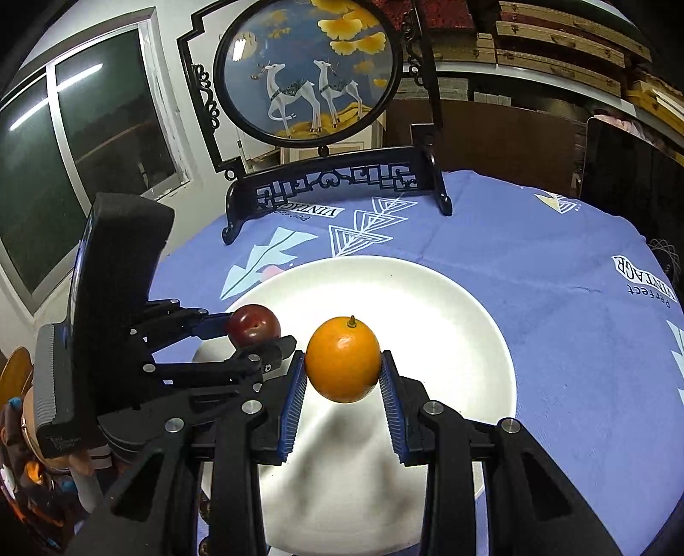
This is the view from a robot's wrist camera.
The photo places the spot at column 347, row 481 at a depth of 0.141 metres.
The scene depth at the spot at column 381, row 129 is 0.992 metres.
As the crow flies, the spot at column 316, row 337 to the spot at column 347, row 481 is 0.109 metres.
Comparing the spot at column 316, row 337 and the spot at column 133, row 169, the smaller distance from the camera belongs to the spot at column 316, row 337.
The spot at column 176, row 332 appears at a camera distance of 0.154 metres.
When the spot at column 405, row 367 and the spot at column 441, row 97 are compared by distance to the camera, the closer is the spot at column 405, row 367.
